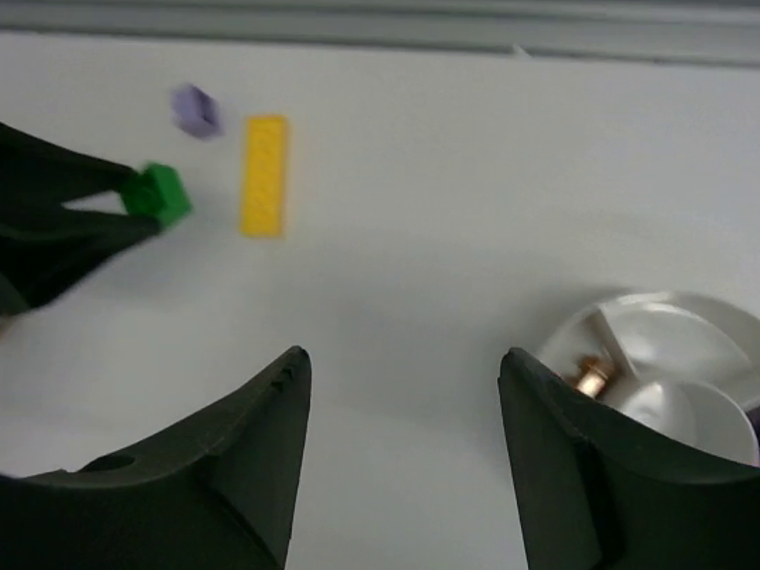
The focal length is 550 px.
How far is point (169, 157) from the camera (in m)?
0.454
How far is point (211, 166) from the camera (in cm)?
44.5
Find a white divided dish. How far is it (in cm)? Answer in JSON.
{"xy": [699, 362], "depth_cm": 33.0}
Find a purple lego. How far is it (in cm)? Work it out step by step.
Pixel: (196, 109)
Opposite edges: (190, 85), (200, 137)
Span in the image = sqrt((200 - 190)^2 + (137 - 85)^2) = 53 px
Actual span: about 4.0 cm
Depth = focal length * actual span / span in the image = 550 * 4.0 / 53 = 41.5 cm
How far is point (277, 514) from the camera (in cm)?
11.0
